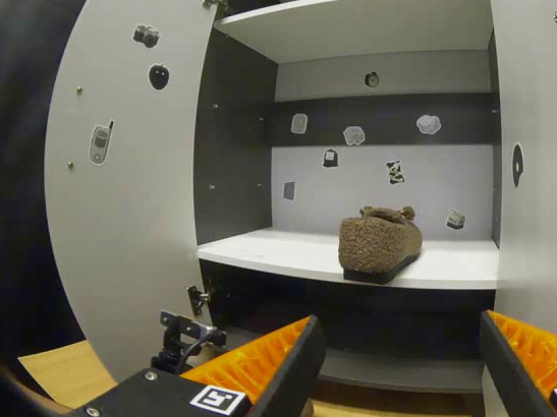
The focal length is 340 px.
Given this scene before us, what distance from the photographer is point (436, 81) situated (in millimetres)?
592

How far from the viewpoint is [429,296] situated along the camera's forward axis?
0.635m

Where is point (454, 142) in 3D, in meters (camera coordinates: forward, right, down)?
(0.591, 0.364, -0.154)

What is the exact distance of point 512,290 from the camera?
240mm

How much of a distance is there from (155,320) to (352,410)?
38.7 cm

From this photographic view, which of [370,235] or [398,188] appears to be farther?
[398,188]

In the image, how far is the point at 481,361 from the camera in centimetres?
40.8

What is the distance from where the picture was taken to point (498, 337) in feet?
0.344

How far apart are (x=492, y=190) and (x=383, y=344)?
0.421 meters

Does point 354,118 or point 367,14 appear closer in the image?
point 367,14

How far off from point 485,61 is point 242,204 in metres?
0.647

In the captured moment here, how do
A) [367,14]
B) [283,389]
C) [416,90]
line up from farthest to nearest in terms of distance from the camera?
[416,90]
[367,14]
[283,389]

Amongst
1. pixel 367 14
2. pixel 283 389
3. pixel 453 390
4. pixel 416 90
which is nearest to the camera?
pixel 283 389

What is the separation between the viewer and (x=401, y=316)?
628 mm

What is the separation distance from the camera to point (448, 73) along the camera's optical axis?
1.886 ft

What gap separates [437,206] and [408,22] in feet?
1.437

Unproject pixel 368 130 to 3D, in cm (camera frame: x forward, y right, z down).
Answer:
(68.6, 19.7, -19.8)

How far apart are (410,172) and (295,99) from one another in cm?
35.3

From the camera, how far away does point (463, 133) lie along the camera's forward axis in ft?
1.898

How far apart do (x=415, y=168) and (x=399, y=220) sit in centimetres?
25.4

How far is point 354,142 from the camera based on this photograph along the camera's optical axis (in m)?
0.704

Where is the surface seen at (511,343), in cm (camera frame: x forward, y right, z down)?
(10.1, 9.0, 7.1)

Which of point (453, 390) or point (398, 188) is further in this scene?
point (398, 188)
